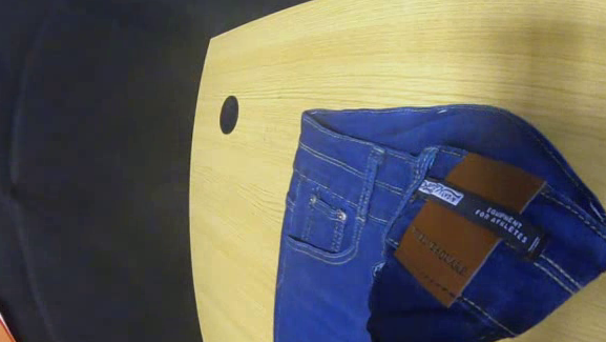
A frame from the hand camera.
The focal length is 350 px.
(1) What is the Euclidean distance between the spot at pixel column 259, row 313 and the table at column 601, row 93? No need to be exact. Reply in plain English.
Solution: A straight line from the spot at pixel column 259, row 313 to the table at column 601, row 93 would be 420 mm long.
(2) Along the viewing direction, how far away is the spot at pixel column 215, row 320? No need to be exact. Reply in plain English.
Solution: Seen from the camera, the spot at pixel column 215, row 320 lies at a depth of 494 mm.
(3) Camera-to-table at column 601, row 93 range? No need to be exact. Reply in plain English.
Solution: The range from the camera to the table at column 601, row 93 is 117 mm.
(4) distance camera the spot at pixel column 259, row 313
No need to be exact. Reply in plain English.
Solution: The spot at pixel column 259, row 313 appears at a camera distance of 384 mm.
(5) What's the z-distance of the spot at pixel column 163, row 298 from the camera? No need to be exact. Reply in plain English.
Solution: The distance from the camera to the spot at pixel column 163, row 298 is 486 mm.
